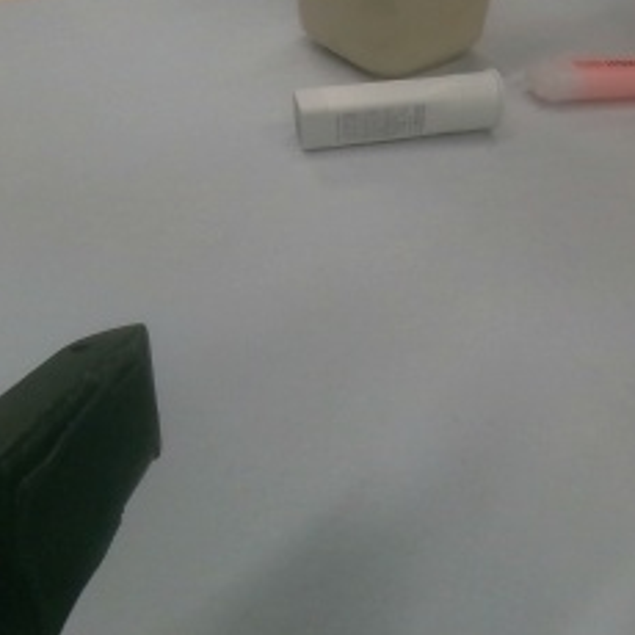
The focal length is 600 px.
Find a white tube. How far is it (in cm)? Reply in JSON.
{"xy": [398, 109], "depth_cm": 24.8}
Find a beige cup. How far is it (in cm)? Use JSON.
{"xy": [396, 20], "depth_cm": 27.3}
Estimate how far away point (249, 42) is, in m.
0.322
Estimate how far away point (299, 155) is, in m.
0.250
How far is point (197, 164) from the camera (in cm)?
24.2
